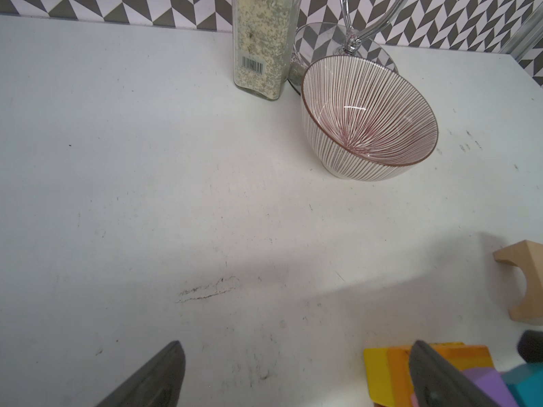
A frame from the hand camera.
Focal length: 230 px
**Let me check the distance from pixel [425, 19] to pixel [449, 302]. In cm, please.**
43.9

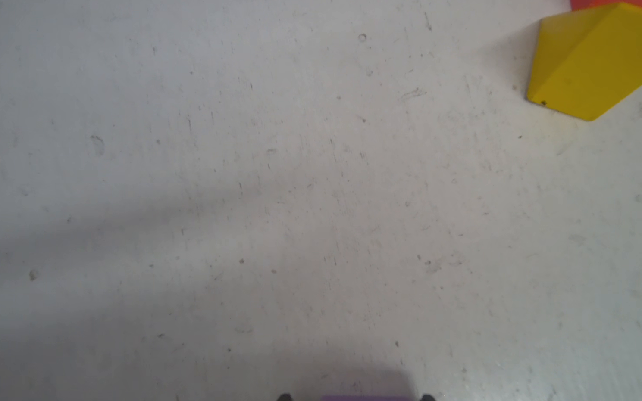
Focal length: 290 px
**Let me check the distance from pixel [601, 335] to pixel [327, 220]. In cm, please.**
10.8

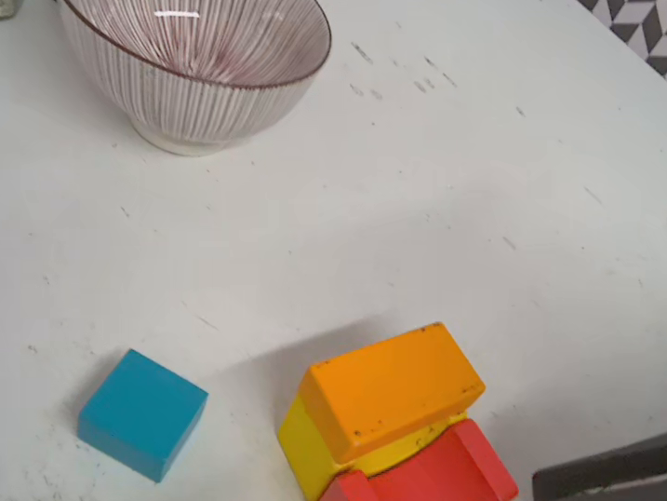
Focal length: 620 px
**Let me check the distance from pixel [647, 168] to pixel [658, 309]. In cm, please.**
14.6

